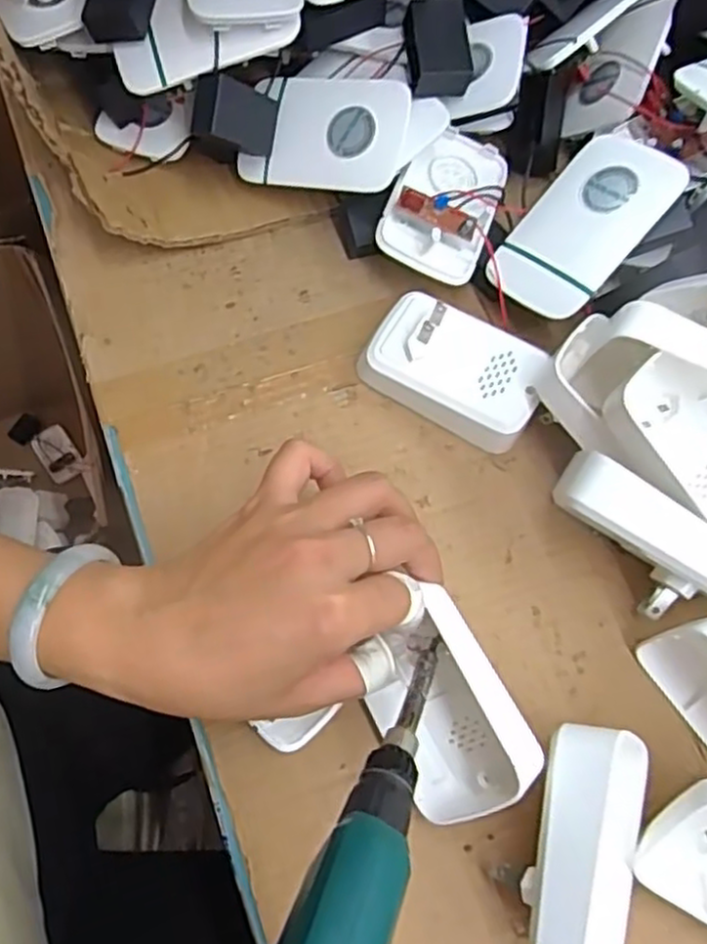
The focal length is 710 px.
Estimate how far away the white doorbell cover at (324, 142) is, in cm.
39.2
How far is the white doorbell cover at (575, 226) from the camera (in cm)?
37.3
